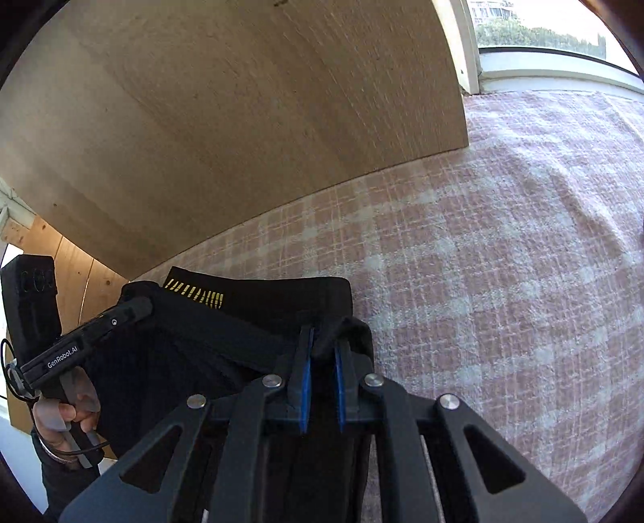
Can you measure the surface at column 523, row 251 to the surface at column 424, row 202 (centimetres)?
Roughly 7.7 centimetres in a straight line.
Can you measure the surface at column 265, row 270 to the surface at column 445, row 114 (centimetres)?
Roughly 19.7 centimetres in a straight line.
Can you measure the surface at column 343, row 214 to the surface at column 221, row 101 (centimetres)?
Roughly 12.9 centimetres in a straight line.
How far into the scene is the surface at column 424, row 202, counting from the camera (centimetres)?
15.8 centimetres.
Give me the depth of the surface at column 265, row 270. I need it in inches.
Around 8.3 inches.
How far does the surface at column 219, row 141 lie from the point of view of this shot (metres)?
0.167 metres.
